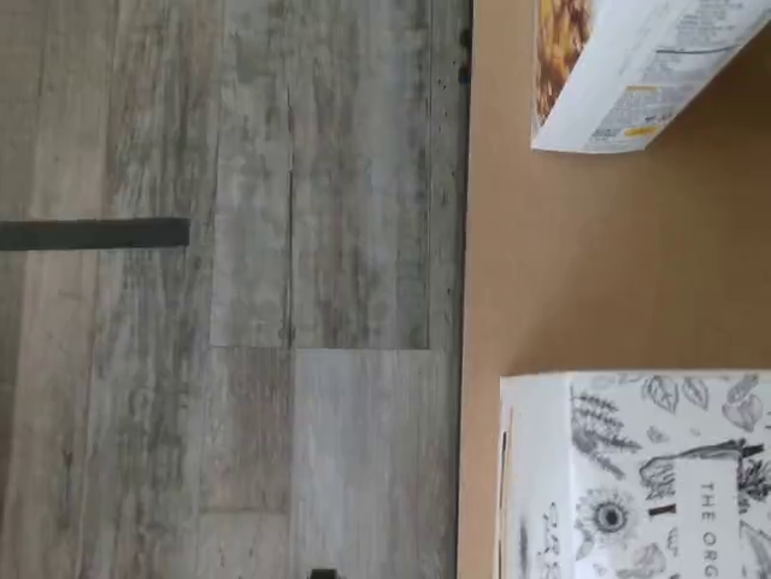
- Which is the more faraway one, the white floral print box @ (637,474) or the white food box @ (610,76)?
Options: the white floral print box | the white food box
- the white food box
